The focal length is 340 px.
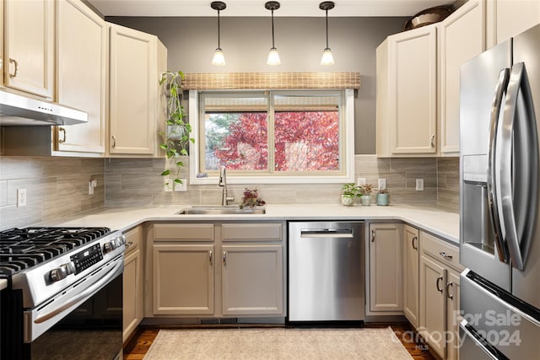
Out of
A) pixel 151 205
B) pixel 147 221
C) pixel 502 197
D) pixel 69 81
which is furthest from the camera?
pixel 151 205

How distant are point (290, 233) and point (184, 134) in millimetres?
1272

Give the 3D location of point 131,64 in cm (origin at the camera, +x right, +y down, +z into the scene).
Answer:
(-109, -91, 266)

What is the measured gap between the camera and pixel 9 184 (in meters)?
1.97

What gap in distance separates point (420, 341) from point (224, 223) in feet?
5.32

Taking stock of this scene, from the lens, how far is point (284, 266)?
255 centimetres

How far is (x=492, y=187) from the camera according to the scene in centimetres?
116

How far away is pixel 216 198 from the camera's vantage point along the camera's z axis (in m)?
3.14

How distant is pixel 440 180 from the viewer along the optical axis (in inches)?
121

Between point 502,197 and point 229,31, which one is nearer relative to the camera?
point 502,197

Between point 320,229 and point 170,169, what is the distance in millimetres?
1510

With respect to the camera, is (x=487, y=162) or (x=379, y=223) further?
(x=379, y=223)

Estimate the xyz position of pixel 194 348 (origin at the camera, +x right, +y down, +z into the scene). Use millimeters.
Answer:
(-519, 1160, 2332)

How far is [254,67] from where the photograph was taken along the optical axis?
123 inches

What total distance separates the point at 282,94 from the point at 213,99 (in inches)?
25.6

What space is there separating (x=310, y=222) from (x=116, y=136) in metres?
1.62

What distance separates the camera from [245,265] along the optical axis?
100 inches

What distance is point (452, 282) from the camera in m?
1.87

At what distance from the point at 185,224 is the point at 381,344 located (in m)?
1.64

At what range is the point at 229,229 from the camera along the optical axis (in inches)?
99.9

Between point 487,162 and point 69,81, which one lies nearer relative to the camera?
point 487,162

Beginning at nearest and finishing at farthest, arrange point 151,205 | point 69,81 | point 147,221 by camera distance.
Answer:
point 69,81 → point 147,221 → point 151,205

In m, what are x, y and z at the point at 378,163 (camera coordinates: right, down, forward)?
(1.01, -0.16, 3.15)
